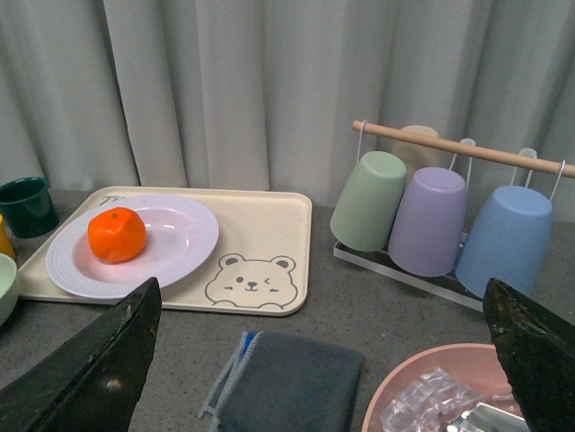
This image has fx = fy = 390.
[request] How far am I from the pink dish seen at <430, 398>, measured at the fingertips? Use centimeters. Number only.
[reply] 25.2
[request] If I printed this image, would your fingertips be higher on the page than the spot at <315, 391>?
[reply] yes
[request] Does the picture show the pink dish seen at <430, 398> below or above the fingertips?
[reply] below
